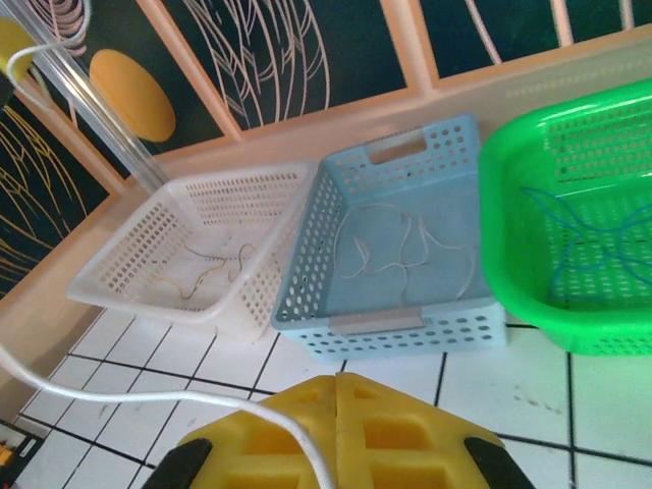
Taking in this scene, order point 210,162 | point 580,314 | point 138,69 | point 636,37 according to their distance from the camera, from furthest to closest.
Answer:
1. point 210,162
2. point 138,69
3. point 636,37
4. point 580,314

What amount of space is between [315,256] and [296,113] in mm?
277

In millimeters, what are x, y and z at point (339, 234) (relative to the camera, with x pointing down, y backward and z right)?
(-19, -558, 19)

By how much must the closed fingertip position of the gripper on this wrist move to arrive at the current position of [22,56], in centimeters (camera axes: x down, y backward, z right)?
(-12.9, -10.3, -15.1)

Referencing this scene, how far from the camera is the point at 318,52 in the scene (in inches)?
21.79

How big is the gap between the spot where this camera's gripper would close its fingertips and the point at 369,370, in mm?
315

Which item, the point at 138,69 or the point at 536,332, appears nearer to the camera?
the point at 536,332

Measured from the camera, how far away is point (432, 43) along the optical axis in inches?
19.44

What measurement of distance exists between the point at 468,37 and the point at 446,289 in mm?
303

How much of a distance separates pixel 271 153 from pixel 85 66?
14.77 inches

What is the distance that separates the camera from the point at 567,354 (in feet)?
1.07

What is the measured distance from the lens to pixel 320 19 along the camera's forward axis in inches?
20.47

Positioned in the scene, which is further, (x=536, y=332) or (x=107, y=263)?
(x=107, y=263)

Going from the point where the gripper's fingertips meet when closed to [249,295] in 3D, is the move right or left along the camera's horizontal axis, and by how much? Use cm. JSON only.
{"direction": "left", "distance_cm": 8.5}

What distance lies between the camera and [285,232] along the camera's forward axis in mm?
470

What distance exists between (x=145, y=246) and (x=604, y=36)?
68.8 centimetres

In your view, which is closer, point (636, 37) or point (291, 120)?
point (636, 37)

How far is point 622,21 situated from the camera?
0.41 m

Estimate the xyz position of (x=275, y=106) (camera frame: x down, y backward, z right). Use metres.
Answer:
(-0.228, -0.644, -0.080)

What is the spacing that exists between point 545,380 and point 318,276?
0.25 metres

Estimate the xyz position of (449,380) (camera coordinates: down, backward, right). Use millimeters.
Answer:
(116, -352, 109)

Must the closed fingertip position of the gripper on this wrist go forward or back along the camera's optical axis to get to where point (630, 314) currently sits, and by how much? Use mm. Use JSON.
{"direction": "forward", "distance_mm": 140}

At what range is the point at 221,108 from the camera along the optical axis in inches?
27.03

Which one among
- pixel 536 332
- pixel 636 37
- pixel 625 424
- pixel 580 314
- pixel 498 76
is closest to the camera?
pixel 580 314

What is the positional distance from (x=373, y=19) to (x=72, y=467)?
2.136 ft

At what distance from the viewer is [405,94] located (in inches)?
21.80

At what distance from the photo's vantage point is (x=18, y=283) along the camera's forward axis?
0.67 meters
